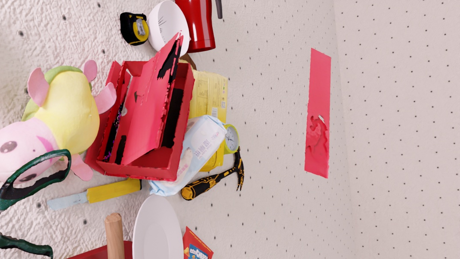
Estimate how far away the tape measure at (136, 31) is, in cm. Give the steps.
Edges: (134, 13), (134, 45)
True size parallel to the image plane ≈ 6.2 cm
Size in pixels = 45 − 13 = 32 px
Focal length ≈ 390 px
Depth = focal length × true size ÷ size in pixels = 390 × 6.2 ÷ 32 = 75.6 cm
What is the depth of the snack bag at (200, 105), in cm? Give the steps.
Edges: (189, 57), (209, 171)
True size parallel to the image plane ≈ 25.5 cm
Size in pixels = √((209 − 189)² + (171 − 57)²) = 116 px
Depth = focal length × true size ÷ size in pixels = 390 × 25.5 ÷ 116 = 85.7 cm
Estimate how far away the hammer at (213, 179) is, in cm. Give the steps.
Edges: (183, 198), (241, 157)
True size parallel to the image plane ≈ 17.8 cm
Size in pixels = √((241 − 183)² + (198 − 157)²) = 71 px
Depth = focal length × true size ÷ size in pixels = 390 × 17.8 ÷ 71 = 97.8 cm
